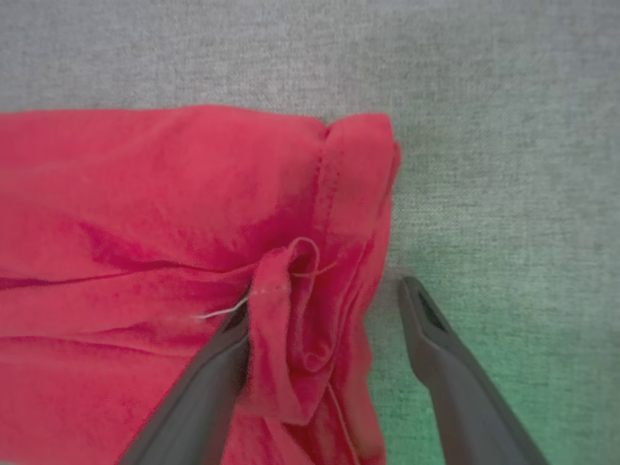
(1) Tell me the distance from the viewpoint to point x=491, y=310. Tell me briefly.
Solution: That's 9.0 cm.
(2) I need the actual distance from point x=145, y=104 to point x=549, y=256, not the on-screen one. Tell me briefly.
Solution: Around 13.8 cm, point to point.
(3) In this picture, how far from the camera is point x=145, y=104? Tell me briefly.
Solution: That's 11.3 cm.
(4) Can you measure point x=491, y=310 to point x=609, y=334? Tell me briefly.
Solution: It's about 3.2 cm.
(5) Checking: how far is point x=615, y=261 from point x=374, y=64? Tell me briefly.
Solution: Approximately 9.1 cm.
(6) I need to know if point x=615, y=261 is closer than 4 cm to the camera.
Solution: no
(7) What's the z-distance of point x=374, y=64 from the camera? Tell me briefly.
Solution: About 9.9 cm from the camera.
